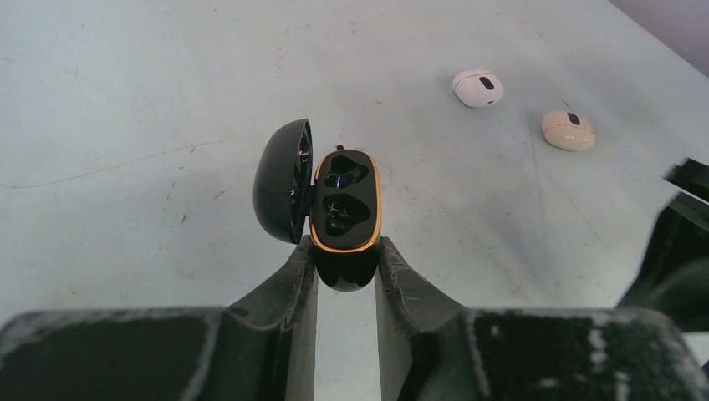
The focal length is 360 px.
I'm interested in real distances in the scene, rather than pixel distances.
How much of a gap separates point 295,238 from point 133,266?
17.4 centimetres

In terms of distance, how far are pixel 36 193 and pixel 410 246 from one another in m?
0.26

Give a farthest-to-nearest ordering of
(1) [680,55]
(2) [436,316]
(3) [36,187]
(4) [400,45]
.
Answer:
(1) [680,55]
(4) [400,45]
(3) [36,187]
(2) [436,316]

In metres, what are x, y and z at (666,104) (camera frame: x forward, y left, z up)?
(0.481, -0.418, 0.132)

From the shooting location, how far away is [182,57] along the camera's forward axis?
0.34m

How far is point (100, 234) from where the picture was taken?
9.17 inches

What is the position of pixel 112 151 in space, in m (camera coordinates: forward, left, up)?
(0.267, 0.184, 0.037)

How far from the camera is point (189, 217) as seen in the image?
0.827 ft

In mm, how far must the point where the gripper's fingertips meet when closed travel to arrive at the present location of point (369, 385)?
118

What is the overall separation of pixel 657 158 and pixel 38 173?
590mm

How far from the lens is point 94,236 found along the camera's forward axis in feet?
0.76

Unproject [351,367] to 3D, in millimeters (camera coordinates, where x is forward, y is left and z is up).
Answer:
(222, 3, -103)

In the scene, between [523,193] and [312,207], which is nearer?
[312,207]

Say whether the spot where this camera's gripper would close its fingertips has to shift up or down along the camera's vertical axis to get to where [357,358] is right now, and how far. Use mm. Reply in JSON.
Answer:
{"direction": "down", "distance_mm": 81}

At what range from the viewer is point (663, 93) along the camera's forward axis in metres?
0.50

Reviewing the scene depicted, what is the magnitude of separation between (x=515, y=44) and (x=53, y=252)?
1.761 ft

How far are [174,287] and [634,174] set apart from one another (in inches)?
17.79

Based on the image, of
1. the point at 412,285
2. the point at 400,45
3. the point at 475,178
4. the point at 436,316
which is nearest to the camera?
the point at 436,316

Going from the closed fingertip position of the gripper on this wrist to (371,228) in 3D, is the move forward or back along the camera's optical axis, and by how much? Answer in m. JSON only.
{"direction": "back", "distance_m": 0.038}

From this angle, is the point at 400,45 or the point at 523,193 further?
the point at 400,45

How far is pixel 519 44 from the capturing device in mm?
485

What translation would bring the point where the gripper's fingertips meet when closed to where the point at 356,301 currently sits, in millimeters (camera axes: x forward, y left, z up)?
(96, -2, -50)

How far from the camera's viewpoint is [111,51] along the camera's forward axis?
322mm

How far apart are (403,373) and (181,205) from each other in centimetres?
23.3

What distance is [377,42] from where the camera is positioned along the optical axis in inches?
16.39

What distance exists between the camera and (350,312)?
0.24 metres

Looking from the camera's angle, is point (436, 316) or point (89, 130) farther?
point (89, 130)
